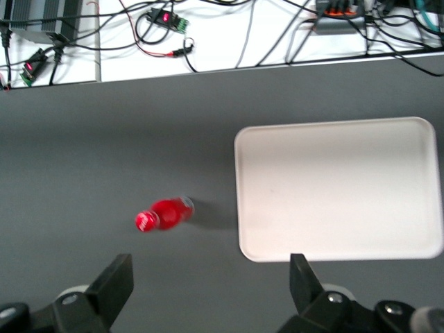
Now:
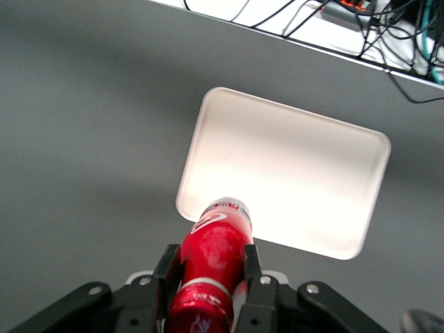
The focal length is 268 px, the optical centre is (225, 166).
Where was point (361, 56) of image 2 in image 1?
[368, 53]
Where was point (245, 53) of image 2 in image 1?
[258, 90]
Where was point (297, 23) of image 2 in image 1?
[296, 47]
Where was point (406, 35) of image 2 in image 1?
[405, 18]
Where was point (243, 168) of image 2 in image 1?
[292, 195]
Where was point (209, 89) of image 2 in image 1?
[237, 133]
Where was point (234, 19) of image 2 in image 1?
[238, 65]
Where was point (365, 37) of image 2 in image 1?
[364, 35]
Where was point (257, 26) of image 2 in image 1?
[260, 63]
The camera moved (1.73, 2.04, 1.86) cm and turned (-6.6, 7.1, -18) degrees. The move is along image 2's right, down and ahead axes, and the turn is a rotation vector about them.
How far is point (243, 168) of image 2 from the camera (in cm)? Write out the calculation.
In image 1: (292, 195)
Lens distortion: small
With the camera's turn undone = (292, 195) rotated by (6.6, -7.1, 18) degrees = (251, 178)
Disparity in y = 178 - 168 = 10 px
Pixels from centre = 178 - 166 = 12 px
Depth = (focal length * move down - pixels from centre * move ahead) / disparity = (268 * 2.04 - 12 * 1.86) / 10 = (546.72 - 22.32) / 10 = 524.4 / 10 = 52.4 cm
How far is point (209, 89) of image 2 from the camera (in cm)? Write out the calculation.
In image 1: (237, 133)
Lens distortion: small
With the camera's turn undone = (237, 133) rotated by (6.6, -7.1, 18) degrees = (219, 102)
Disparity in y = 102 - 89 = 13 px
Pixels from centre = 102 - 166 = -64 px
Depth = (focal length * move down - pixels from centre * move ahead) / disparity = (268 * 2.04 - (-64) * 1.86) / 13 = (546.72 - (-119.04)) / 13 = 665.76 / 13 = 51.2 cm
